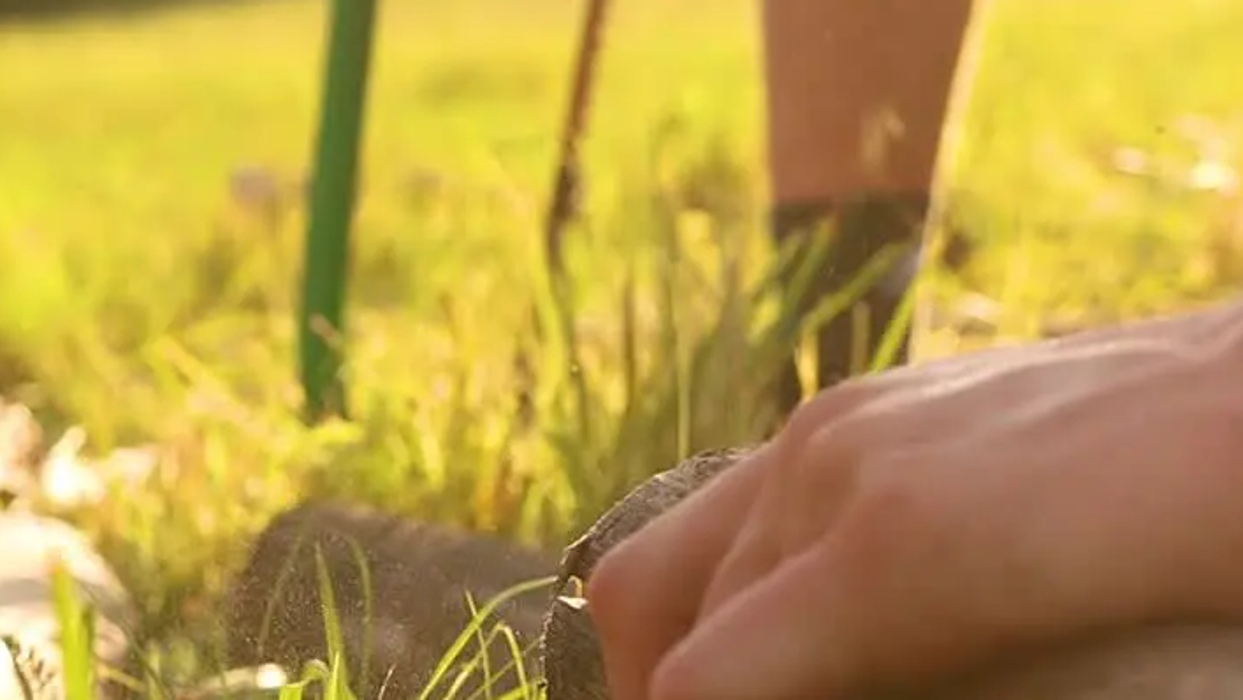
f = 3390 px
Prompt: Estimate the distance between the camera and the dark sock @ x=841, y=264. (in meters) Reply in plain English.
Response: The camera is separated from the dark sock @ x=841, y=264 by 1.6 m.

Prompt: Estimate the true distance between the log @ x=385, y=600 and pixel x=858, y=67. (in meters) Reply in plain English.
Response: Taking depth into account, the log @ x=385, y=600 and pixel x=858, y=67 are 0.4 m apart.

Prompt: How far is pixel x=871, y=331 from me, looking through this camera in meters? Reply in plain English.
Response: From the viewpoint of this photo, pixel x=871, y=331 is 1.6 m away.

Prompt: If I drew a straight line from pixel x=990, y=454 to pixel x=904, y=18, how long would it be in meters? Reply in plain English.
Response: Pixel x=990, y=454 and pixel x=904, y=18 are 0.8 m apart.

